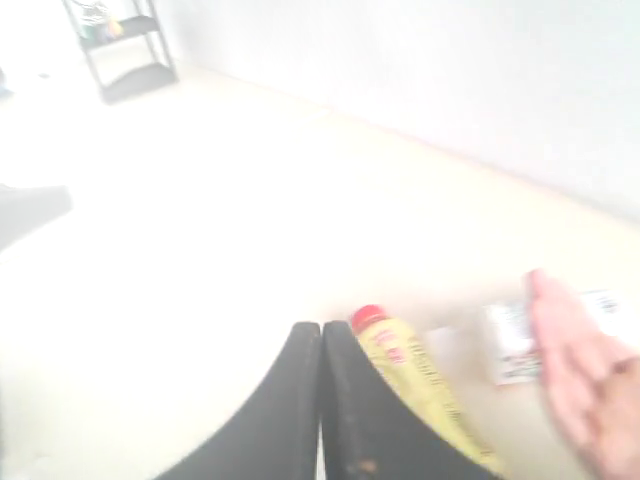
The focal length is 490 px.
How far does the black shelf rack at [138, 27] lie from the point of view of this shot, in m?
1.301
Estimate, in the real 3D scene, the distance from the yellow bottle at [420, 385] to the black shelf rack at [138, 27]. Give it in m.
1.230
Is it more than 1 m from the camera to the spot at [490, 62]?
no
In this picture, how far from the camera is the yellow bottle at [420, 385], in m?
0.409
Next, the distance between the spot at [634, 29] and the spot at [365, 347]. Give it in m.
0.440
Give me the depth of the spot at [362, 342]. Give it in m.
0.467
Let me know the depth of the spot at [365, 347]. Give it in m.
0.461
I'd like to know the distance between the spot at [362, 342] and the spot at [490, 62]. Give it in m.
0.456
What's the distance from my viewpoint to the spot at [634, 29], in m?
0.528
